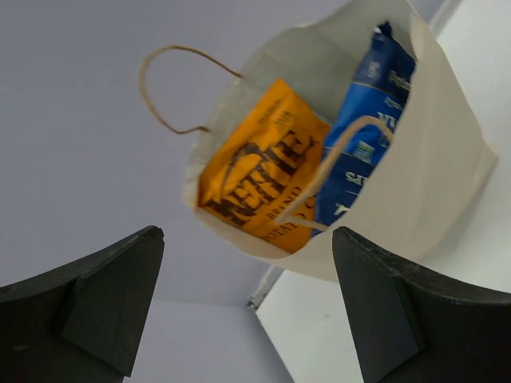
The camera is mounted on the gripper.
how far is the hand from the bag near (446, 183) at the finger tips Approximately 27.2 centimetres
